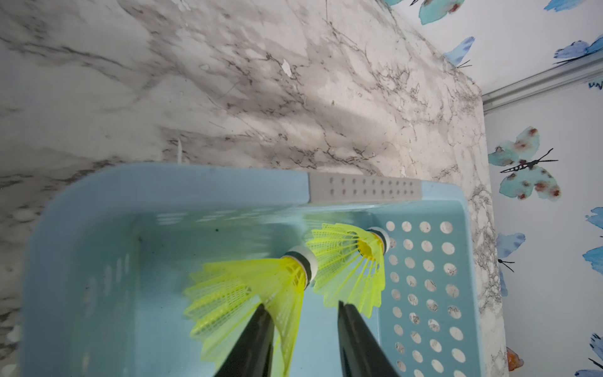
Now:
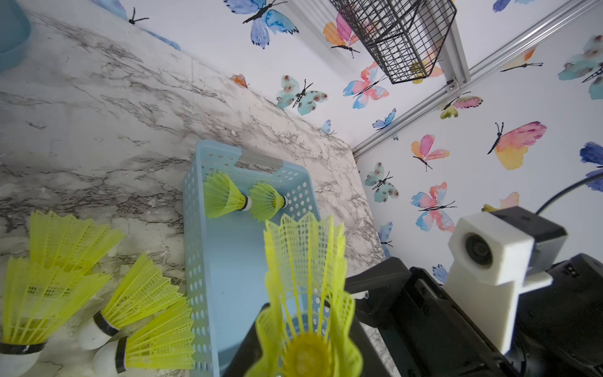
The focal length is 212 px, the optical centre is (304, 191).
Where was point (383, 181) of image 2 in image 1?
[531, 164]
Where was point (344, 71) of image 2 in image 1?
out of view
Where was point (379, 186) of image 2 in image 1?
[517, 171]
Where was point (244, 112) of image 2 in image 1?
[314, 12]
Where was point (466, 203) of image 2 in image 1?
out of view
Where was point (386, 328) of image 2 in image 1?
moved
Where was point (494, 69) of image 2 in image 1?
out of view
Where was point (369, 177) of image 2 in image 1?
[501, 150]
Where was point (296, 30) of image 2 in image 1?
out of view
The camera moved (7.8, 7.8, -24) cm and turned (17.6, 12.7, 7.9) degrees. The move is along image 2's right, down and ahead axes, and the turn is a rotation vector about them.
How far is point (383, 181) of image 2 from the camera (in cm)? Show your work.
Same point in image 1: (531, 164)
Lens distortion: small
With the camera's turn undone = (531, 164) rotated by (-17.6, -12.7, -7.9) degrees = (446, 206)
Parallax in x = 446 − 383 = 63 px
Pixels from centre = 446 − 304 = 142 px
Depth = (focal length × move right − pixels from centre × move ahead) / parallax = (212 × 7.8 − 142 × (-24)) / 63 = (1653.6 − (-3408)) / 63 = 5061.6 / 63 = 80.3 cm
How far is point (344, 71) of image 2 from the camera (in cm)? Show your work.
Same point in image 1: out of view, so can't triangulate
Depth ≈ 54.6 cm
